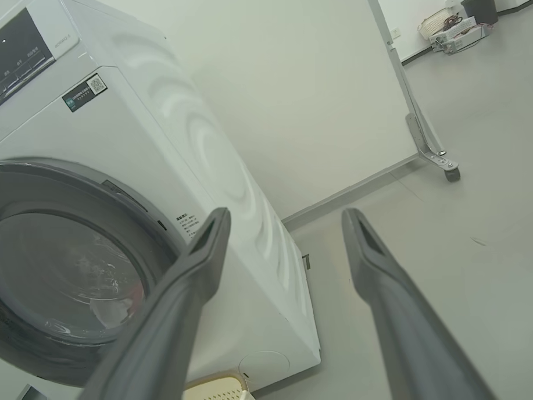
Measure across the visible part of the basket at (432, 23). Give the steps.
Real size ≈ 31.8 cm
Edge pixels: (421, 33), (450, 11)
Apparent size = √((450 − 421)² + (33 − 11)²) = 36 px
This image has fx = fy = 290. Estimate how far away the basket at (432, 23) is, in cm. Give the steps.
Depth = focal length × real size / apparent size = 290 × 31.8 / 36 = 256.2 cm
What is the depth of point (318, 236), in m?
1.091
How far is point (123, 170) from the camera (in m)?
0.428
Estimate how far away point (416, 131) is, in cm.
103.8
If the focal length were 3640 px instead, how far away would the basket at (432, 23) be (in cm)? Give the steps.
Depth = focal length × real size / apparent size = 3640 × 31.8 / 36 = 3215.3 cm
